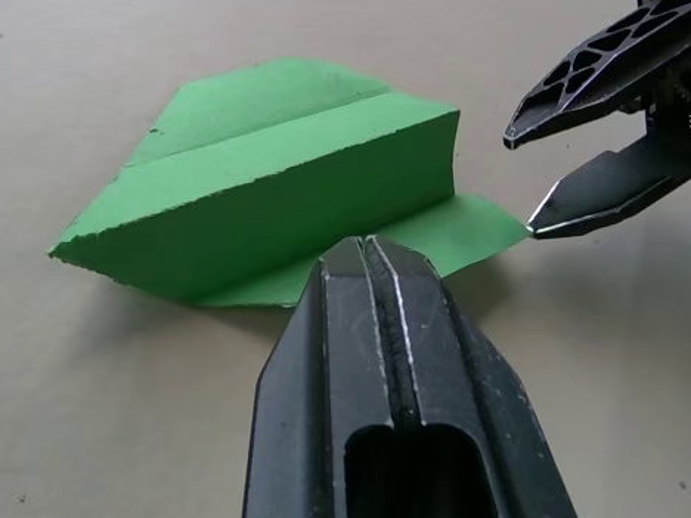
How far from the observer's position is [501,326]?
20.9 cm

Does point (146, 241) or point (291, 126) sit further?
point (291, 126)

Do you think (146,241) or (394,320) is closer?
(394,320)

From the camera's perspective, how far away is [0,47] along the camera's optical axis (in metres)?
0.200

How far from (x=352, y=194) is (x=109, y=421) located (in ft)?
0.323

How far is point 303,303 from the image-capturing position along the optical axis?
0.076 m

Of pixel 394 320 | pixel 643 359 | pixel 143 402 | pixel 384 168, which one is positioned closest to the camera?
pixel 394 320

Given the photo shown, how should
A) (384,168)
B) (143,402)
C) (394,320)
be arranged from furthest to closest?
1. (384,168)
2. (143,402)
3. (394,320)

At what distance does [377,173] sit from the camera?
0.636 ft

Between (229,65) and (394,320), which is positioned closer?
(394,320)

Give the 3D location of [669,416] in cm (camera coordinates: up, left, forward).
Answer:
(-5.6, -11.5, 21.3)

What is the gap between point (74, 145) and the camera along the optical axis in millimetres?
186

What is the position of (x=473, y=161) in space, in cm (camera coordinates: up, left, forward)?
(4.2, -5.4, 24.7)

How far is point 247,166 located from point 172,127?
0.039m

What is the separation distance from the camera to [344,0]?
0.290 meters

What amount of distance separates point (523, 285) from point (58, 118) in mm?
177

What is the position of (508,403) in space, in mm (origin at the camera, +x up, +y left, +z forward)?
(-16, -18, 65)

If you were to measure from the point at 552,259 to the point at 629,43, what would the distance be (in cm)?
8.5

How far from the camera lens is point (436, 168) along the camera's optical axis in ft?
0.675

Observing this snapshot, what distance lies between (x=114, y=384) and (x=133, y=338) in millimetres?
14

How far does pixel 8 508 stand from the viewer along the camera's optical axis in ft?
0.415

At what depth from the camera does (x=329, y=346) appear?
0.066m

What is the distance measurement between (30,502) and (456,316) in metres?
0.111
